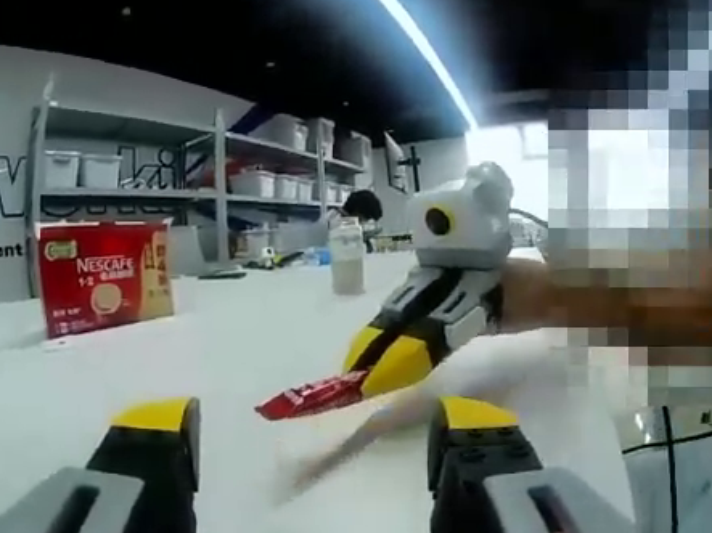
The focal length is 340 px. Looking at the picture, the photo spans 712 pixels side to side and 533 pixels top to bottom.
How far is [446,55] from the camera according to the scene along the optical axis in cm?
313.2

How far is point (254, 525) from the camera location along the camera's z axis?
121mm

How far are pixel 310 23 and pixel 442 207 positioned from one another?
2.98m

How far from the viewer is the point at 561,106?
424.9 cm

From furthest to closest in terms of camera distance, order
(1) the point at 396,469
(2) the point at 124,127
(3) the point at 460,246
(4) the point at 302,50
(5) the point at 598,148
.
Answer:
(5) the point at 598,148 > (4) the point at 302,50 > (2) the point at 124,127 > (3) the point at 460,246 > (1) the point at 396,469

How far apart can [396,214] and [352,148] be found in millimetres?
1365

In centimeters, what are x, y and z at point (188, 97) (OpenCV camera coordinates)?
(-169.7, -174.2, 285.8)

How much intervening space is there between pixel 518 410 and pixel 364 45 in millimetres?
3488

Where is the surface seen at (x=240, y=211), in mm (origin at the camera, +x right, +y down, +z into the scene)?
(-1247, -595, 3474)

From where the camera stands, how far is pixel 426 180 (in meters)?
5.77

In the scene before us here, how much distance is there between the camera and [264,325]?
0.50m

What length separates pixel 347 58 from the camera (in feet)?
10.10

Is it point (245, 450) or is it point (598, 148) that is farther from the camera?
point (598, 148)

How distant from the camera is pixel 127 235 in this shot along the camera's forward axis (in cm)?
46.7

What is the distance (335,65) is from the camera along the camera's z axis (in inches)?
124.95

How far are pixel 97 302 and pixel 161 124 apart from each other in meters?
2.24

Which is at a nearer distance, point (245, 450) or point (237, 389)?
point (245, 450)

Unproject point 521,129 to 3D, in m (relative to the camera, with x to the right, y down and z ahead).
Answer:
(2.829, -2.227, 4.845)

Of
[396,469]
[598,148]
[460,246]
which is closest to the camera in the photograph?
[396,469]

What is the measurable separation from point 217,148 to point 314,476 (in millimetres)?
2742

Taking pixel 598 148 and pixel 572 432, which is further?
pixel 598 148

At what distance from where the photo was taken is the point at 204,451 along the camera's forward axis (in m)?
0.18

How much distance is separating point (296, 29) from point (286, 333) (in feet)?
9.71
